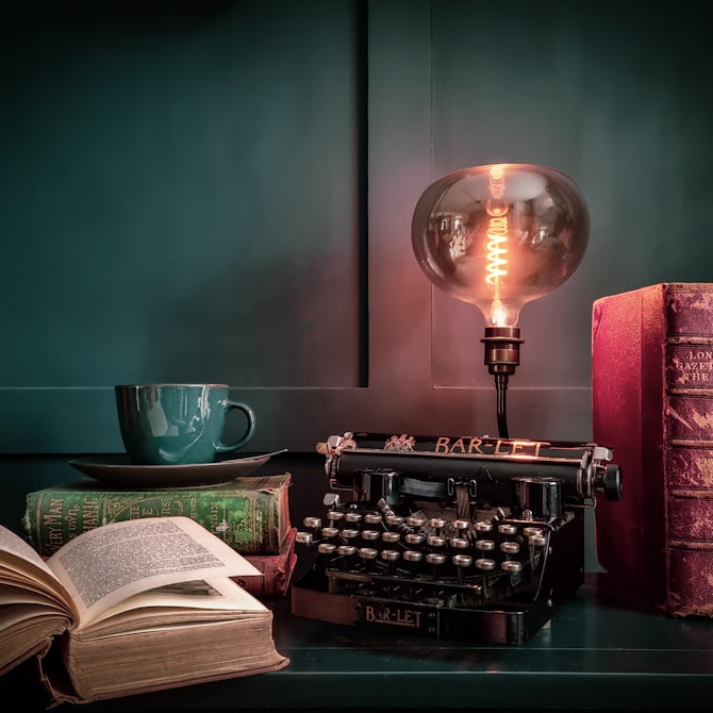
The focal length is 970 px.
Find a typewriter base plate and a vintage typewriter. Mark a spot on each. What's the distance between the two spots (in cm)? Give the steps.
Typewriter base plate: pixel (425, 616), depth ≈ 72.6 cm
Vintage typewriter: pixel (450, 532), depth ≈ 77.9 cm
Gap across the image ≈ 6.0 cm
Depth gap = 77.9 − 72.6 = 5.3 cm
Straight-line distance = √(gap across the image² + depth gap²) = √(6.0² + 5.3²) = 8.0 cm
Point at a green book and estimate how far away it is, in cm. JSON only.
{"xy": [209, 507], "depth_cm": 83.9}
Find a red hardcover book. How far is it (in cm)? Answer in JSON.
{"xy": [684, 445], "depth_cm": 77.9}
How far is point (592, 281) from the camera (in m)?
1.081
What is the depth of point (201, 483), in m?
0.884
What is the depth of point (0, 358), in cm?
109.7
